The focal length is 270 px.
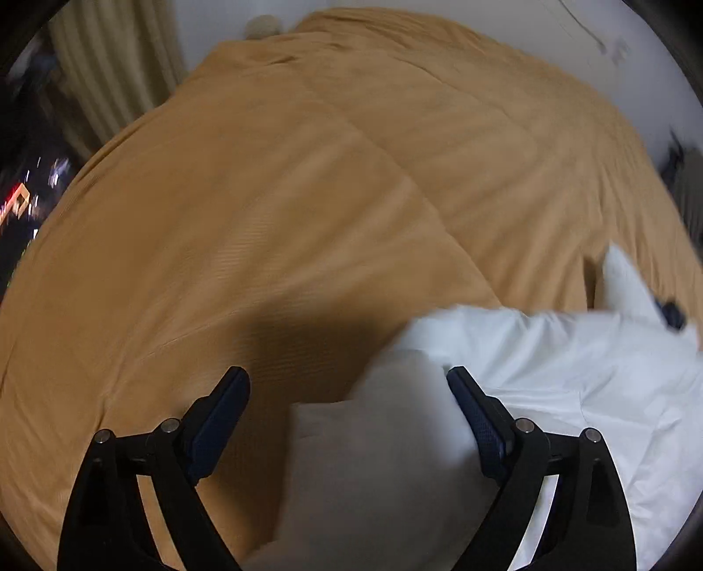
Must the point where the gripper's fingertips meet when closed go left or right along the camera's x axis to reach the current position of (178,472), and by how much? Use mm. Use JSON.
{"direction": "left", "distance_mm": 41}

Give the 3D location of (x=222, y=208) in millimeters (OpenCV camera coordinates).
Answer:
(-109, -75, 213)

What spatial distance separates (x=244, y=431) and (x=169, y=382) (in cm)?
6.4

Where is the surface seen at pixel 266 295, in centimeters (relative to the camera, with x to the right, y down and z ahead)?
(-5.3, 0.1, 17.8)

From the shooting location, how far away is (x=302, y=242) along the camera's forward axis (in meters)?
0.20

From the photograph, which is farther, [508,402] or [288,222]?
[288,222]

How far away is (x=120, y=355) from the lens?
0.504 feet

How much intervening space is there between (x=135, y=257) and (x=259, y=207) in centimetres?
12.7

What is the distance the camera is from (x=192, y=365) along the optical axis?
15.5cm

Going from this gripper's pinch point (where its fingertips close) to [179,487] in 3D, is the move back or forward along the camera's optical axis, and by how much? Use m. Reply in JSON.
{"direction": "back", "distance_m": 0.089}

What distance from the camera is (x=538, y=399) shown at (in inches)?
4.77

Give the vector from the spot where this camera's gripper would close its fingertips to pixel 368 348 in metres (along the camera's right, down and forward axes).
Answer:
(0.014, -0.002, 0.029)

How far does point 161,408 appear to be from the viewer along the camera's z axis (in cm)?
14.1

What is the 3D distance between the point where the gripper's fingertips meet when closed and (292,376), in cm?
4.2

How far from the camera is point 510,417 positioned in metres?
0.07

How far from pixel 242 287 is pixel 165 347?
7.4cm

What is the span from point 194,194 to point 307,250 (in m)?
0.14

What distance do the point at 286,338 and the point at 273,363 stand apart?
0.02 m

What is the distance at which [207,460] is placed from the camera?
0.06 metres

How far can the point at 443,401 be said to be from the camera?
9.3 cm

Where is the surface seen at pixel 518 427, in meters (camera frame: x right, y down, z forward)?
(0.053, 0.041, 0.063)

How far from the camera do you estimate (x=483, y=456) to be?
0.07 meters

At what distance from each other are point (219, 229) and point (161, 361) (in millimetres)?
115

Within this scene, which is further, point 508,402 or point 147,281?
point 147,281
